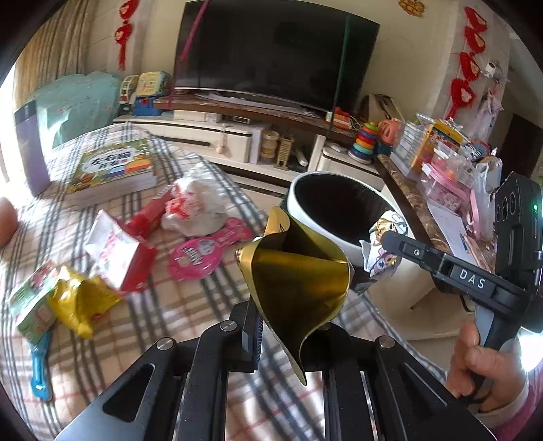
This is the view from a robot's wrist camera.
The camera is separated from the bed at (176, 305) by 169 millimeters.
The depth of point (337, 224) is 416 millimeters.
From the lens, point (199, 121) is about 1087 millimeters away.
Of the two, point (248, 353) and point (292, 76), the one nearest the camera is point (248, 353).
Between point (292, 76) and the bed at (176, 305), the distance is 1268 millimeters.
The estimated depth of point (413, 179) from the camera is 652 millimeters.
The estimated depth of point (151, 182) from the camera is 280 millimeters.
